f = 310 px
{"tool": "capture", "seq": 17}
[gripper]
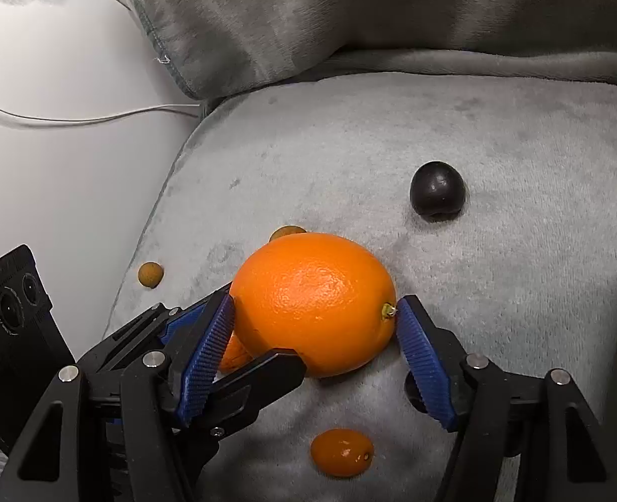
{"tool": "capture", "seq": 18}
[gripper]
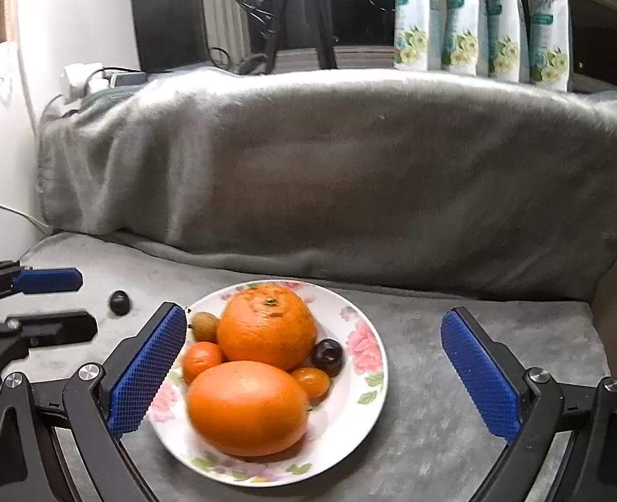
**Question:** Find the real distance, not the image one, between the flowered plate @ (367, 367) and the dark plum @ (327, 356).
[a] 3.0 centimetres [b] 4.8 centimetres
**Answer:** a

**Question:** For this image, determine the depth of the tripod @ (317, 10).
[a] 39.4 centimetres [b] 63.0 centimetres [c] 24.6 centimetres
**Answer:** c

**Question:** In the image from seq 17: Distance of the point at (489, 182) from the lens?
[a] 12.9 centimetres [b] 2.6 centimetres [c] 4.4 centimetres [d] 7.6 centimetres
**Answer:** a

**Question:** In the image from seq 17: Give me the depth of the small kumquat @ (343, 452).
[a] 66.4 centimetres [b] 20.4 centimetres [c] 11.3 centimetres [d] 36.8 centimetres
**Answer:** c

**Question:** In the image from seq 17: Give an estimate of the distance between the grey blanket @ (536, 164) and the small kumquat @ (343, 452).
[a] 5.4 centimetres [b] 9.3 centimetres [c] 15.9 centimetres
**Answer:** c

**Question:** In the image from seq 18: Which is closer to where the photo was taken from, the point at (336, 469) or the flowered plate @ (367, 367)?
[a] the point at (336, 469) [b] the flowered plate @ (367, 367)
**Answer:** a

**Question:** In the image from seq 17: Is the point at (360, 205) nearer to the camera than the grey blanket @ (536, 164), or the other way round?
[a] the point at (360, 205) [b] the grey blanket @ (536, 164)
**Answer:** b

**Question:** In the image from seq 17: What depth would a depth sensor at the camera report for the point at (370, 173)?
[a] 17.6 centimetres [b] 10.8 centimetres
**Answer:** a

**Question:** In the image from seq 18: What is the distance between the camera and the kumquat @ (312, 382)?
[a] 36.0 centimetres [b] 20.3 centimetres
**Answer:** b

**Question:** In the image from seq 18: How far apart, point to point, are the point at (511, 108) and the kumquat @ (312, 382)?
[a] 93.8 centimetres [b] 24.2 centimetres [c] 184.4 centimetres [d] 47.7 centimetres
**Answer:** b

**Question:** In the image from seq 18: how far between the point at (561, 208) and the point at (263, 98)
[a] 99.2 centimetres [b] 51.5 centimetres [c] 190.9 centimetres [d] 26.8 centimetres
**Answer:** d

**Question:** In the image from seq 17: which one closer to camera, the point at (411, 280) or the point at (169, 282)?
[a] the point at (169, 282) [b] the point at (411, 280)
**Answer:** b

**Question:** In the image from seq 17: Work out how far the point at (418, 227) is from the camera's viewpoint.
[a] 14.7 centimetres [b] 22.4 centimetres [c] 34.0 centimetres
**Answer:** a

